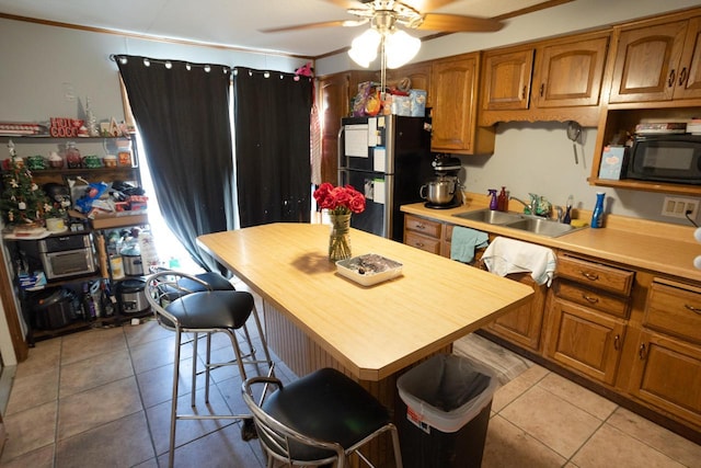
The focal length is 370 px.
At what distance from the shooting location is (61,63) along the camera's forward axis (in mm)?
2791

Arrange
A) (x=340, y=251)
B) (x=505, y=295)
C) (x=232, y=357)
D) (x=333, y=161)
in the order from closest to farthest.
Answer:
(x=505, y=295), (x=340, y=251), (x=232, y=357), (x=333, y=161)

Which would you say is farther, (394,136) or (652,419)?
(394,136)

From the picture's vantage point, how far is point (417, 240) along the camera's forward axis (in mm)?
3123

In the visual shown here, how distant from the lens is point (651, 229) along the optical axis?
229 cm

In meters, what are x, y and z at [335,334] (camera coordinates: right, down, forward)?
(-0.05, 0.31, 1.15)

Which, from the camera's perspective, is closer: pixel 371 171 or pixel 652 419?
pixel 652 419

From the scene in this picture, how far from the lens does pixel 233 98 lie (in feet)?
11.7

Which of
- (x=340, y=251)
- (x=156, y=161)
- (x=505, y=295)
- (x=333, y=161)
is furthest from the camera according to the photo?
(x=333, y=161)

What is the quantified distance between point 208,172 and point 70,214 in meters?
1.14

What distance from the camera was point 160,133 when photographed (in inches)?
126

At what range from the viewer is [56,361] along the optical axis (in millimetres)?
2529

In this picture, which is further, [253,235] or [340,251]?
[253,235]

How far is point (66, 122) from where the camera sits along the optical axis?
2.76m

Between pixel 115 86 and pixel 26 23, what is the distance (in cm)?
62

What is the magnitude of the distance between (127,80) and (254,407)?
10.0 feet

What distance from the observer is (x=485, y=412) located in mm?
1452

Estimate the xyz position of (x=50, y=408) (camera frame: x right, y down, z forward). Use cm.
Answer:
(-169, 98, 209)

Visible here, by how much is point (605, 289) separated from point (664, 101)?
1.03 m

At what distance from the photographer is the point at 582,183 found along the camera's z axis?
2596mm

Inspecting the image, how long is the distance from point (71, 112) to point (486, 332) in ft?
11.8

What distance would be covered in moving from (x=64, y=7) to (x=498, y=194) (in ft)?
11.0

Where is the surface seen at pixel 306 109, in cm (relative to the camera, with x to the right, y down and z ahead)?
(-47, -134, 396)
